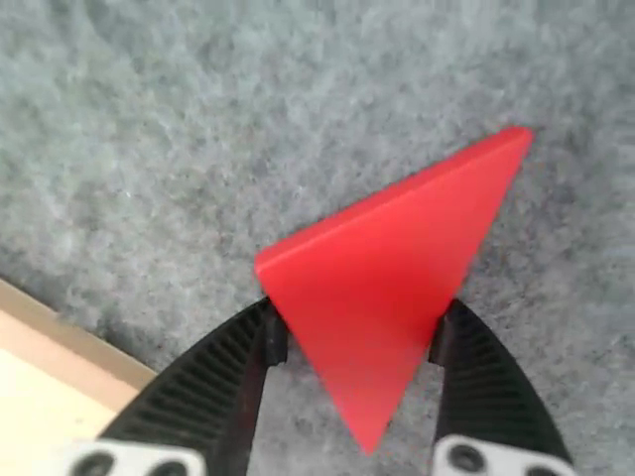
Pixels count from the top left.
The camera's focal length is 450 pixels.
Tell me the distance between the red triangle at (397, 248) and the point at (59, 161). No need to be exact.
9 centimetres
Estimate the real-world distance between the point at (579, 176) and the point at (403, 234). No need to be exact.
5 centimetres
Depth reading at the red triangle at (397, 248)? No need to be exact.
12 centimetres
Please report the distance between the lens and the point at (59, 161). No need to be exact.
11 centimetres
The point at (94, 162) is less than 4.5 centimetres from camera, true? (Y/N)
N
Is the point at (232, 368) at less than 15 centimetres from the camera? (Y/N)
Y
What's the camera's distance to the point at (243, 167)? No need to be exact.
11 centimetres
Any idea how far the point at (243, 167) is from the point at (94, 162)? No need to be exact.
4 centimetres
